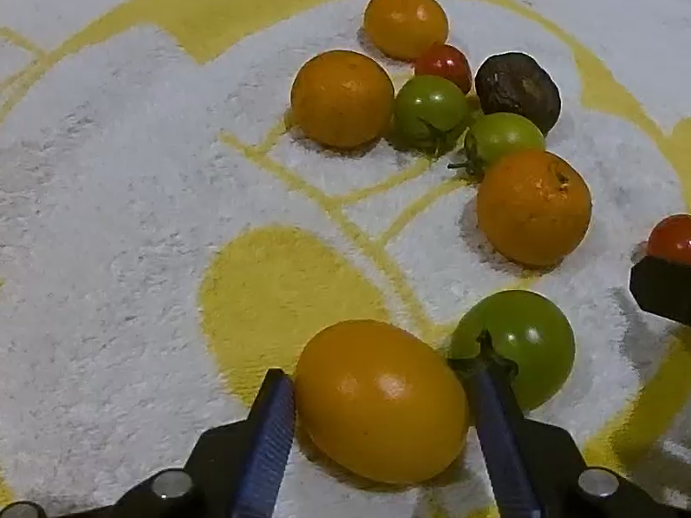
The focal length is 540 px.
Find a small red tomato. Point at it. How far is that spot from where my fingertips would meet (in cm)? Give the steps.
Where the fingertips would meet: pixel (383, 386), depth ≈ 13.1 cm
Small red tomato: pixel (445, 66), depth ≈ 21.6 cm
Forward = object depth − fingertip depth = 21.6 − 13.1 = 8.5 cm
Right of the fingertips ≈ 2.6 cm
Down from the fingertips ≈ -11.1 cm
Total distance = √(forward² + right² + down²) = √(8.5² + 2.6² + (-11.1)²) = 14.2 cm
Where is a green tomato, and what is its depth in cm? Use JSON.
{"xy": [517, 346], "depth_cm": 12.7}
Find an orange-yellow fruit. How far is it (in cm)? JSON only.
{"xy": [382, 403], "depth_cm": 10.9}
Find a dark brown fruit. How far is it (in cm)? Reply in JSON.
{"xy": [518, 92], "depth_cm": 20.7}
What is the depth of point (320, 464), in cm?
12.5
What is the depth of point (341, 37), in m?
0.248
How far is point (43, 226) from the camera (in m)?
0.154
